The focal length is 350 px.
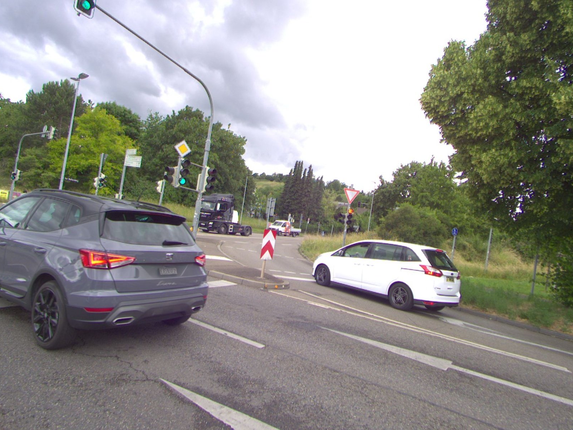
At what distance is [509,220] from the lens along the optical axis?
11767 mm

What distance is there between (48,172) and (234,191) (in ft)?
91.1

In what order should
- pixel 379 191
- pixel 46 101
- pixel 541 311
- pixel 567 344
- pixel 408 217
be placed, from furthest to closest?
pixel 46 101
pixel 379 191
pixel 408 217
pixel 541 311
pixel 567 344

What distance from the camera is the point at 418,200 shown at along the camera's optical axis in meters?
35.8

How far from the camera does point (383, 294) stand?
8.99 meters

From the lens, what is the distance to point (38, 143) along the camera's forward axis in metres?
52.1

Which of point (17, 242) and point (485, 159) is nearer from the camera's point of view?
point (17, 242)

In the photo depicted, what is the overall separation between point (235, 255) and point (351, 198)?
6.45m

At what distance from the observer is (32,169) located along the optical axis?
46216 mm

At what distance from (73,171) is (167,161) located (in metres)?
13.6

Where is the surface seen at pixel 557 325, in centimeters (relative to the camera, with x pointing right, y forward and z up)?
(707, 907, -277)

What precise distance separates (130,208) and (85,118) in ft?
44.9

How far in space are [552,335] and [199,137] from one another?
54.8 metres

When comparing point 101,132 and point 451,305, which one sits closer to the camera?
point 451,305

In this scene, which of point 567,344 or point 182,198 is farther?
point 182,198

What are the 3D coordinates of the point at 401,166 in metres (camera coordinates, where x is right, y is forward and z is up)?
(15.20, 46.51, 6.10)

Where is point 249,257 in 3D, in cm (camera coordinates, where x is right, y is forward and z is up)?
(-171, 1622, -187)

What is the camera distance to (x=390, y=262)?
9041 millimetres

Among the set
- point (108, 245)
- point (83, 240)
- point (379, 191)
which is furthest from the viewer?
point (379, 191)

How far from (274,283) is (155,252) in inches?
213

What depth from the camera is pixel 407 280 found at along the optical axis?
8520 millimetres

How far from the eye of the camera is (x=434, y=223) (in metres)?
26.2

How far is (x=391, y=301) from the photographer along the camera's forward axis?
9.89 m
